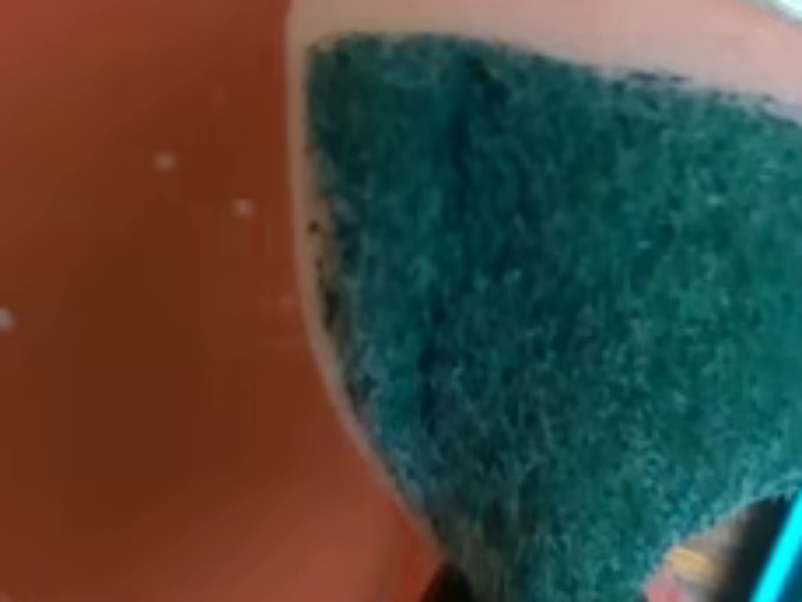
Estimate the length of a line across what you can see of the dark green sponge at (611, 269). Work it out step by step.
True size: about 3.9 cm
Edges: (427, 36), (785, 489)
Size in the image = sqrt((785 - 427)^2 + (489 - 36)^2) = 577 px
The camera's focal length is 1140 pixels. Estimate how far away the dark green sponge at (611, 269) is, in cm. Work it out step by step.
Depth = focal length * true size / size in the image = 1140 * 3.9 / 577 = 7.7 cm
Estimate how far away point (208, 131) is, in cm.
23.3
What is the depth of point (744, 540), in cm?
26.5
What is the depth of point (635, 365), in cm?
7.4
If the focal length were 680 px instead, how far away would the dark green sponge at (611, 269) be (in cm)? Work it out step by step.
Depth = focal length * true size / size in the image = 680 * 3.9 / 577 = 4.6 cm
